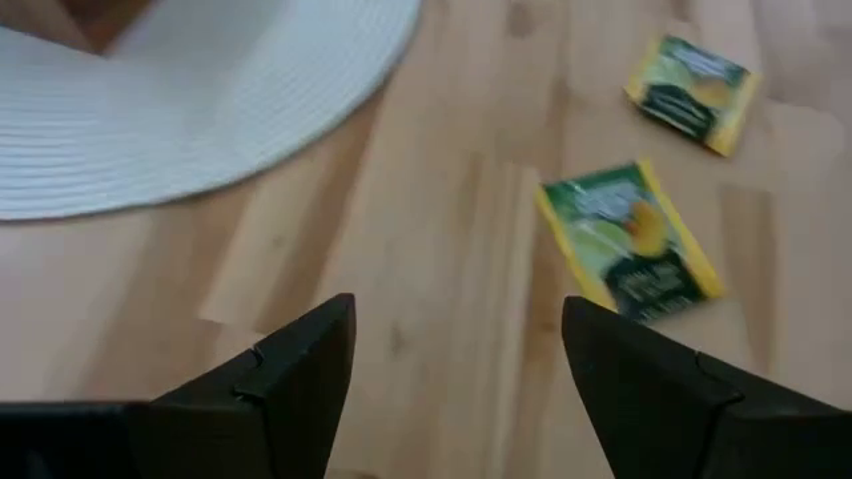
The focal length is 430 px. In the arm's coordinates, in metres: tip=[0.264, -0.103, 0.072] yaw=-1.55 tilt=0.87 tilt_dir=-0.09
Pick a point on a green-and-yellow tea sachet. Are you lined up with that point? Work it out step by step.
Green-and-yellow tea sachet: pixel (637, 260)
Where the gripper would land, going straight down: (433, 379)
Offset right in the picture ~ 0.094 m
Offset up in the picture ~ 0.053 m
Picture right, in the arm's axes = (cos(yaw), sin(yaw)) = (cos(-1.55), sin(-1.55)) = (0.021, -1.000)
Picture up, in the arm's axes = (-sin(yaw), cos(yaw)) = (1.000, 0.021)
Move = offset right * picture right + offset up * picture up = 0.094 * (0.021, -1.000) + 0.053 * (1.000, 0.021) = (0.055, -0.093) m
New position = tip + move = (0.264, -0.103) + (0.055, -0.093) = (0.319, -0.196) m
Distance to move = sqrt(0.055**2 + (-0.093)**2) = 0.108 m
Lined up (within 0.02 m)? 0.108 >= 0.02, so no
